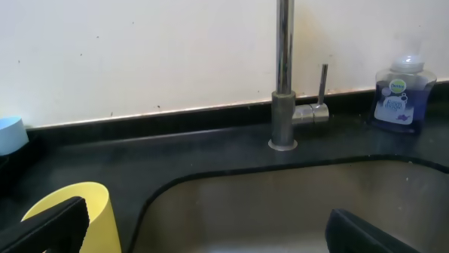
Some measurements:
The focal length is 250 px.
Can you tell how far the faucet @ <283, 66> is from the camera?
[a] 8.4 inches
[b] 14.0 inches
[b]
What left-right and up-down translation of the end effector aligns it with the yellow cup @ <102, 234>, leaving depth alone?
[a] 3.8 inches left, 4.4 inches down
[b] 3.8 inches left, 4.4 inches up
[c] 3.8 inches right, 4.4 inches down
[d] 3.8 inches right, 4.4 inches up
[a]
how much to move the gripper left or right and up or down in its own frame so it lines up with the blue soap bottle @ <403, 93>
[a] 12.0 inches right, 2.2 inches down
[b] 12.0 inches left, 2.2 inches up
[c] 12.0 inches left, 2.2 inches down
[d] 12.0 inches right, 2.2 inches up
[a]
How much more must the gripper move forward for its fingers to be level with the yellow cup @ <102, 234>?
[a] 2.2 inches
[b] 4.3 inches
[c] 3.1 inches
[c]
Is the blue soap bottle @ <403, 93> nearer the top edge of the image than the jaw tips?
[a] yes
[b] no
[a]
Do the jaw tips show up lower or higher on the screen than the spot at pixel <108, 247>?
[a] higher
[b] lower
[a]
